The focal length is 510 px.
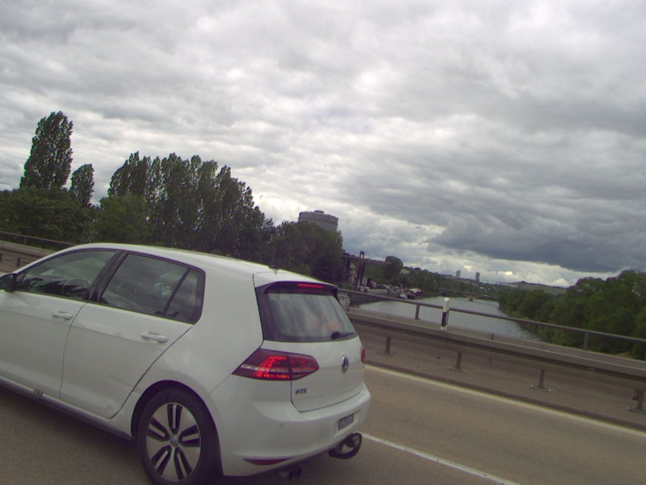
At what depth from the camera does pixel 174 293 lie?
3.30 meters

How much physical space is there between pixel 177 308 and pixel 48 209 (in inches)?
2262

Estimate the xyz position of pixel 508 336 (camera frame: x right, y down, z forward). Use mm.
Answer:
(3458, 1704, 9960)

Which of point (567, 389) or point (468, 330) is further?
point (468, 330)

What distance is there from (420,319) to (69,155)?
65.0 m

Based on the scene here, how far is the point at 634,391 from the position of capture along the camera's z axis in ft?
29.9

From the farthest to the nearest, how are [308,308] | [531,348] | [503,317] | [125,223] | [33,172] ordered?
[125,223], [33,172], [503,317], [531,348], [308,308]

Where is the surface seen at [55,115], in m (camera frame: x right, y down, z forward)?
(-33.69, -15.48, 61.30)

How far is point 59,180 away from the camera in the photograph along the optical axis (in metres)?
62.1

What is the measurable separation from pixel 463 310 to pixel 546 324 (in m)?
1.44

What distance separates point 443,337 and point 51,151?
64473mm

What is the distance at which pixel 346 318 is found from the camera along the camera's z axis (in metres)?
3.43

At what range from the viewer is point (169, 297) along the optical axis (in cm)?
327

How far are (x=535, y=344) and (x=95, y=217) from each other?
73.3 meters

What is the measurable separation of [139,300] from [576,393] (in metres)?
7.74

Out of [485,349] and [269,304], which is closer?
[269,304]

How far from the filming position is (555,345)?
9618mm

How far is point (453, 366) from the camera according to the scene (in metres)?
9.62

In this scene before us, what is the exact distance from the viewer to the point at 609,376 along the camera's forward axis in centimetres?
813

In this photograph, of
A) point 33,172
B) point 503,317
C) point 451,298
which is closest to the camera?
point 451,298

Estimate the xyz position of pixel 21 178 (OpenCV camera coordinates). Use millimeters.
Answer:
(-37711, -7753, 60306)

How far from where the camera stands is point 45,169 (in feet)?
198

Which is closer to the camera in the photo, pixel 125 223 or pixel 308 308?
pixel 308 308
